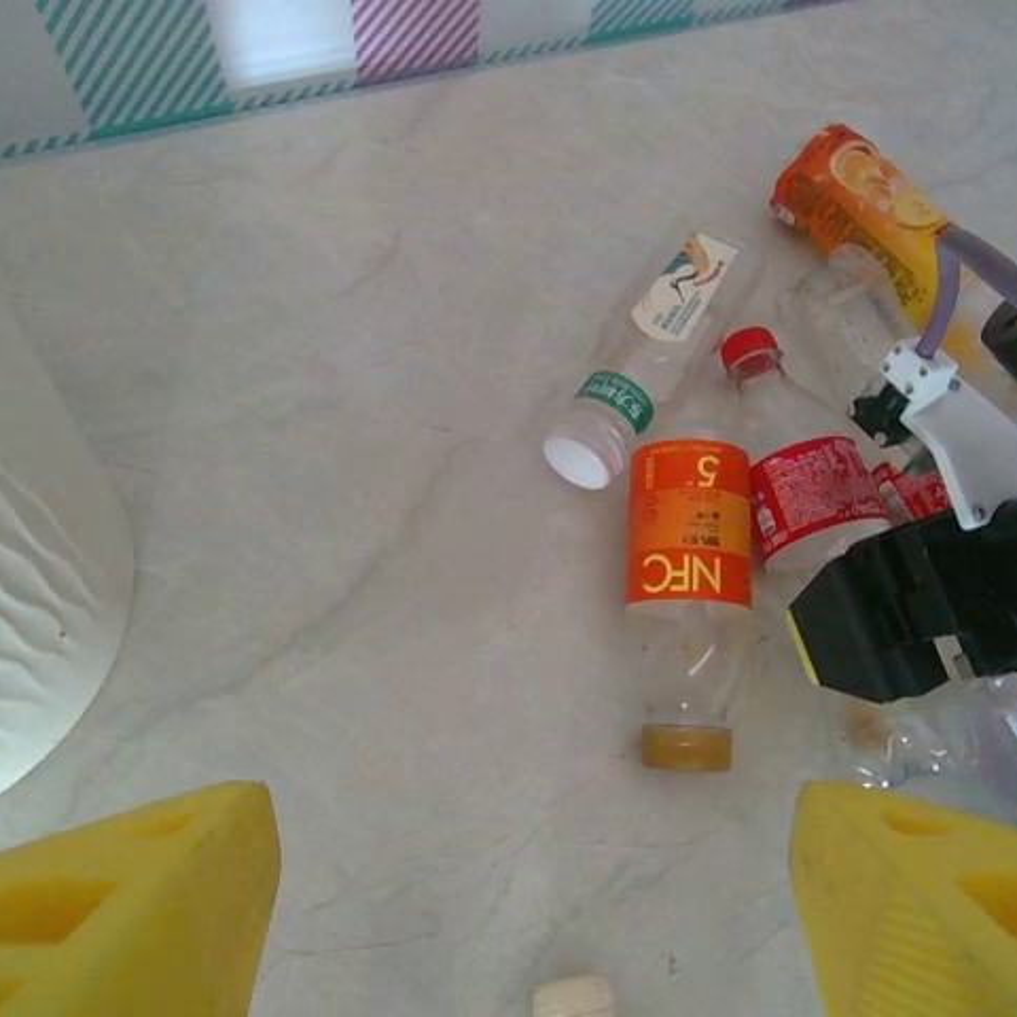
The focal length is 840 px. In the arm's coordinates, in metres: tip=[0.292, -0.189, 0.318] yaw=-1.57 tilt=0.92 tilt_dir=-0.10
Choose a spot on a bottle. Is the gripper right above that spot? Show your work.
Bottle: at (693, 287)
Where the gripper would land: (447, 899)
Offset right in the picture ≈ 0.117 m
Offset up in the picture ≈ 0.289 m
Picture right, in the arm's axes = (cos(yaw), sin(yaw)) = (cos(-1.57), sin(-1.57)) = (0.001, -1.000)
Picture up, in the arm's axes = (-sin(yaw), cos(yaw)) = (1.000, 0.001)
Move = offset right × picture right + offset up × picture up = 0.117 × (0.001, -1.000) + 0.289 × (1.000, 0.001) = (0.289, -0.117) m
New position = tip + move = (0.292, -0.189) + (0.289, -0.117) = (0.581, -0.306) m
Distance to move = √(0.289² + (-0.117)²) = 0.312 m
Lined up (within 0.02 m)? 0.312 ≥ 0.02, so no
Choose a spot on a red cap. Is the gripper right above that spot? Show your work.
Red cap: at (748, 350)
Where the gripper would land: (447, 899)
Offset right in the picture ≈ 0.155 m
Offset up in the picture ≈ 0.273 m
Picture right, in the arm's axes = (cos(yaw), sin(yaw)) = (cos(-1.57), sin(-1.57)) = (0.001, -1.000)
Picture up, in the arm's axes = (-sin(yaw), cos(yaw)) = (1.000, 0.001)
Move = offset right × picture right + offset up × picture up = 0.155 × (0.001, -1.000) + 0.273 × (1.000, 0.001) = (0.273, -0.155) m
New position = tip + move = (0.292, -0.189) + (0.273, -0.155) = (0.565, -0.344) m
Distance to move = √(0.273² + (-0.155)²) = 0.314 m
Lined up (within 0.02 m)? 0.314 ≥ 0.02, so no
